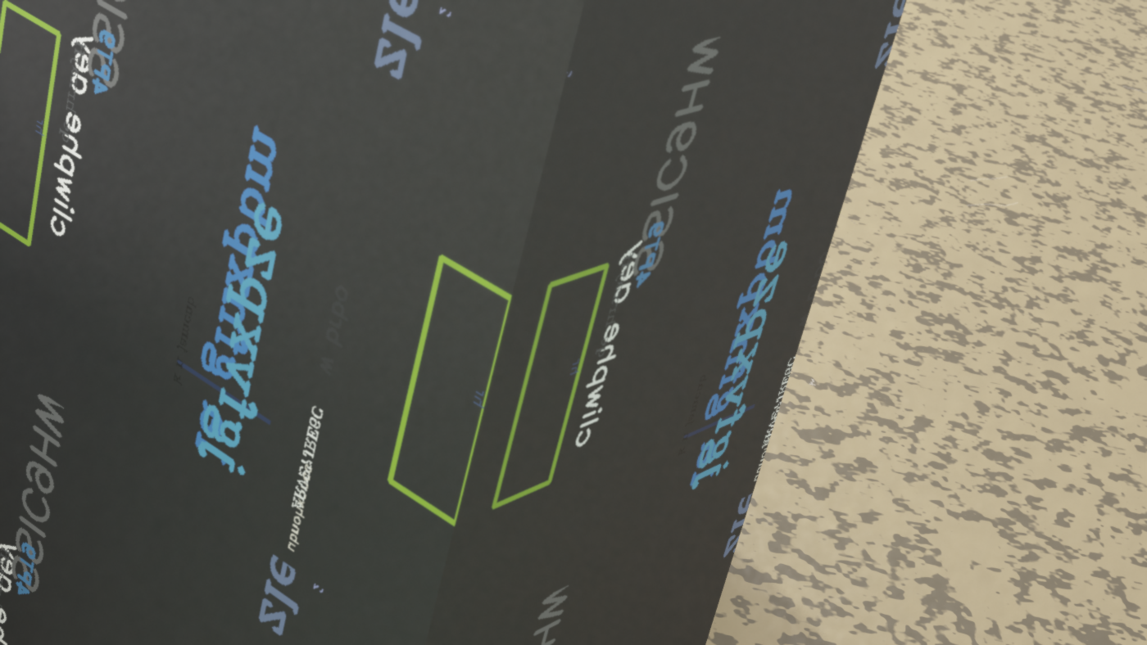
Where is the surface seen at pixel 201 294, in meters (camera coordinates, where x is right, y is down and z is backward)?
(-0.040, -0.003, -0.252)

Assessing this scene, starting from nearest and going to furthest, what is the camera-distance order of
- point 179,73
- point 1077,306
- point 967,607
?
point 179,73 → point 967,607 → point 1077,306

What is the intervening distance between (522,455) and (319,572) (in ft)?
0.089

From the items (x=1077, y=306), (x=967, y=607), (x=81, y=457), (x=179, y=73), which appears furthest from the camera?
(x=1077, y=306)

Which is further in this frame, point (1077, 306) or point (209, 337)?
point (1077, 306)

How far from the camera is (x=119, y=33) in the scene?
250 mm

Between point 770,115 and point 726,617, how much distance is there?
196 millimetres

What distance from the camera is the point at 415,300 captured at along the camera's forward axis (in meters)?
0.232

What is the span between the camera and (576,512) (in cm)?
25.5

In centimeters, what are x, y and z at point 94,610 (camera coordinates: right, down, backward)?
(-5.6, 3.4, -27.5)

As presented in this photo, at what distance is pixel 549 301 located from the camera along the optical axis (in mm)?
231

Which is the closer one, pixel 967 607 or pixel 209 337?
pixel 209 337

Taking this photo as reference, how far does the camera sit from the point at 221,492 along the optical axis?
25.7 centimetres

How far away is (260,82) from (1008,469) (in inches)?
11.88

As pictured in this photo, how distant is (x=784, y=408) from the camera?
1.669ft

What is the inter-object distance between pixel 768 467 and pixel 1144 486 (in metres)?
0.090

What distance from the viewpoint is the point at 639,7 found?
219 millimetres

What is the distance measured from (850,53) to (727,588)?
0.198m

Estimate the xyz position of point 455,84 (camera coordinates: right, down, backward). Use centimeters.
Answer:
(-1.1, -2.2, -22.3)

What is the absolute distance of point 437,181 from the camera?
8.94 inches

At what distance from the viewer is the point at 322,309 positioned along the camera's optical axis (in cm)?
24.1

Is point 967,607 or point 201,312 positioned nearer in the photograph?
point 201,312

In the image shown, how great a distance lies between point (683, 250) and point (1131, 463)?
0.987ft
